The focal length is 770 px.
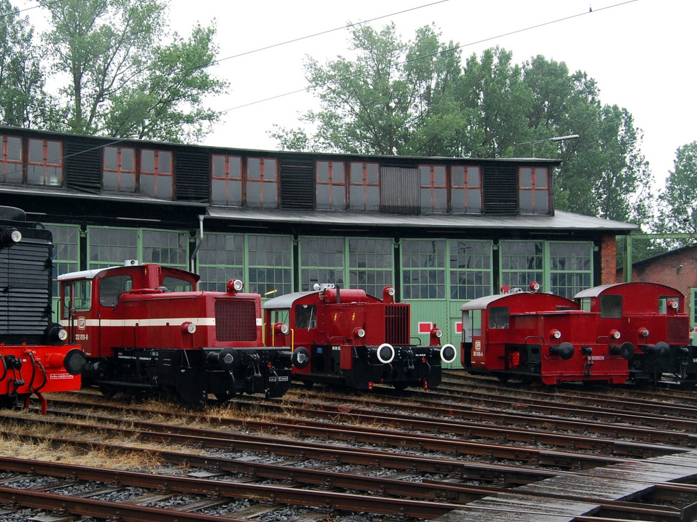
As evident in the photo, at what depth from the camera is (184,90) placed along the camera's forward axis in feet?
127

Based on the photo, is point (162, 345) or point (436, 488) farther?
point (162, 345)

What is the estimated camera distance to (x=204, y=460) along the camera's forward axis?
8828mm

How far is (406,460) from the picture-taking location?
29.6ft

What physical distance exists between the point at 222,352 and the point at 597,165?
154 feet

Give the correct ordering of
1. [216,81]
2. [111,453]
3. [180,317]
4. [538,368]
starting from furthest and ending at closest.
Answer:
[216,81] > [538,368] > [180,317] > [111,453]

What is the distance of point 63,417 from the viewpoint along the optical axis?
1266 cm

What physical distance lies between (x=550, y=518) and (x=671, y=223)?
6401 centimetres

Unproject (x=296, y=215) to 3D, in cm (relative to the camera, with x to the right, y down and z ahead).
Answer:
(-175, -154, 2583)

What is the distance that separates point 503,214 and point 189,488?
2357cm

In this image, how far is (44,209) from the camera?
71.1ft

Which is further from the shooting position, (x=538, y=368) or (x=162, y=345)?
(x=538, y=368)

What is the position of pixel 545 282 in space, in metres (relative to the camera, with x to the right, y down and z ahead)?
(6.90, 0.77, 27.78)

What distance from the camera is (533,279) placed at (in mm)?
27700

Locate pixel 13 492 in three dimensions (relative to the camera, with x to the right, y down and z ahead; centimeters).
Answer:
(-322, 223, 703)

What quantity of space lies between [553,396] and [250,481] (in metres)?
11.0

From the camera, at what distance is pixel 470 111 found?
164 ft

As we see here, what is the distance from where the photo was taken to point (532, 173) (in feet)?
97.8

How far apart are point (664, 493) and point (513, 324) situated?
12556 millimetres

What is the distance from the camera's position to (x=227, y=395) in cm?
1478

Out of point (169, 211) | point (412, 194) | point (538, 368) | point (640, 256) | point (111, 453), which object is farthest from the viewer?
point (640, 256)

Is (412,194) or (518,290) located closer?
(518,290)

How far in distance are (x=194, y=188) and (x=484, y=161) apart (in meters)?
11.1
